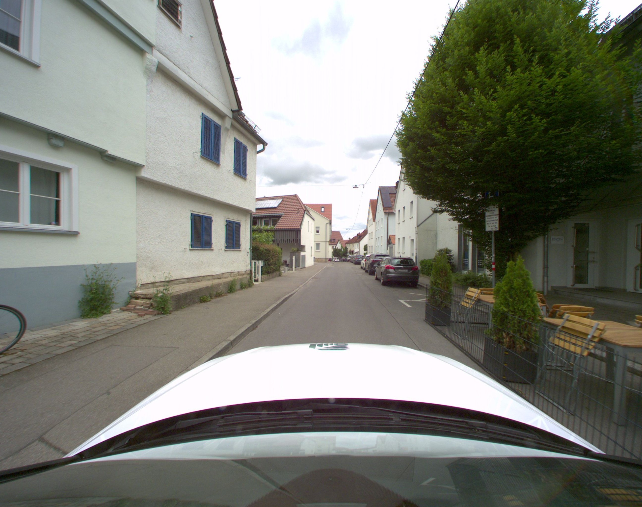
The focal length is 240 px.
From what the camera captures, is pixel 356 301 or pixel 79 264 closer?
pixel 79 264

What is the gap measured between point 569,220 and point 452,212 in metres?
3.51

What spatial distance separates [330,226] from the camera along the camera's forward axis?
4775cm

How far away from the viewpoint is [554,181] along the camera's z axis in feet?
19.4

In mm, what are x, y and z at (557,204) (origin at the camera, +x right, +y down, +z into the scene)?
(6828, -1395, 7071)

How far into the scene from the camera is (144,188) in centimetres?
594

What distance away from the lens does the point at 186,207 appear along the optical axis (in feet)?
23.4

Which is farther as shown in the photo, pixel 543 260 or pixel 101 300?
pixel 543 260

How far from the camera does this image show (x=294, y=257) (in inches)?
820

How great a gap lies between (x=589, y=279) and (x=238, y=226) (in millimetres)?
12385

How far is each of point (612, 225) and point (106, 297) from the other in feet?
45.8

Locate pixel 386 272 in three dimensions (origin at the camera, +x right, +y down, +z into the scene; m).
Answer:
(2.97, 0.98, 11.73)

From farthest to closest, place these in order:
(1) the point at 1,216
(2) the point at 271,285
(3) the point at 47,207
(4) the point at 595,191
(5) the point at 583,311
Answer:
1. (2) the point at 271,285
2. (4) the point at 595,191
3. (3) the point at 47,207
4. (1) the point at 1,216
5. (5) the point at 583,311

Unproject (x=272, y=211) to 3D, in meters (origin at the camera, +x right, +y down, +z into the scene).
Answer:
(-5.88, -4.43, 26.53)

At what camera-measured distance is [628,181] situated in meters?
6.34

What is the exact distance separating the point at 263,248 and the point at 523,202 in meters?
11.0

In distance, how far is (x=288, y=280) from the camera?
43.2 ft

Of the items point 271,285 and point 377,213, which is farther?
point 377,213

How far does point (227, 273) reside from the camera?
8.96 metres

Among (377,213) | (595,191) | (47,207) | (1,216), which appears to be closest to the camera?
(1,216)

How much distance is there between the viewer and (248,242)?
10239mm

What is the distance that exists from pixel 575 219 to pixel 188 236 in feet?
40.6

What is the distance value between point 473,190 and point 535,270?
145 inches
